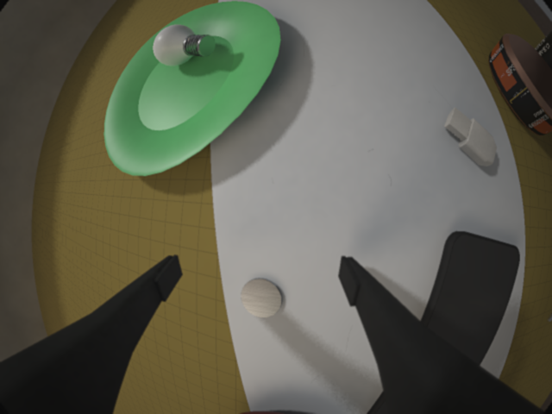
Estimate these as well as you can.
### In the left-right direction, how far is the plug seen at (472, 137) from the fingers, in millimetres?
I'd say 118 millimetres right.

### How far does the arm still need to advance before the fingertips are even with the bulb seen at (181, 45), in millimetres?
56 millimetres forward.

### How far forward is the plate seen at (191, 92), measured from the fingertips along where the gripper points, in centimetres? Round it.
7 centimetres.

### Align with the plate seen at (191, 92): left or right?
Left, no doubt.

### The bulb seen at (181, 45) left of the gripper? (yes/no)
Yes.

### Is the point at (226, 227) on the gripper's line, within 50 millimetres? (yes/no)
Yes.

